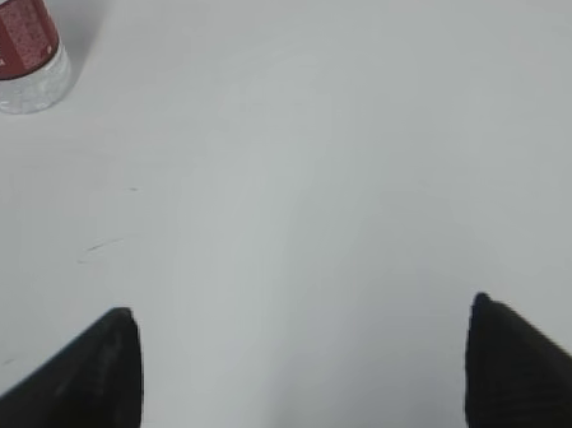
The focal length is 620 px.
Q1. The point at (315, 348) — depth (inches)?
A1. approx. 13.5 in

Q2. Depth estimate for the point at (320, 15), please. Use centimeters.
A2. approx. 48.7 cm

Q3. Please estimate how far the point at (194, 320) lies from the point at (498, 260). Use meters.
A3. approx. 0.182 m

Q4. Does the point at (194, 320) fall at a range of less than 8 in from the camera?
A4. no

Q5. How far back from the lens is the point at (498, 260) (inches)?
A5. approx. 14.5 in

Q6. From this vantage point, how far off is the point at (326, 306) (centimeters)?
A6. approx. 35.5 cm

